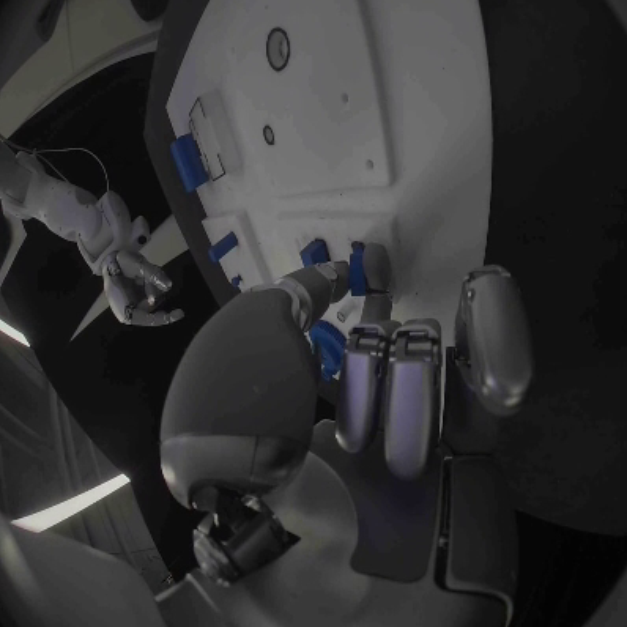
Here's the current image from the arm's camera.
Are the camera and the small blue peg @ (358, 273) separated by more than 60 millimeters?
yes
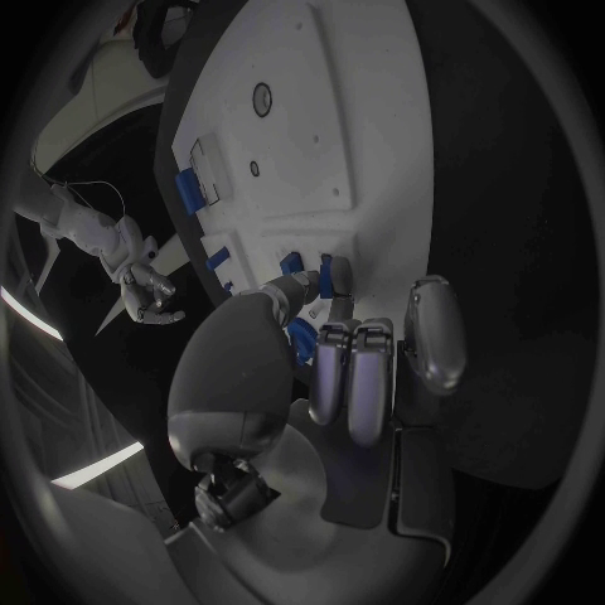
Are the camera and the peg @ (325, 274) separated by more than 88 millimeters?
yes
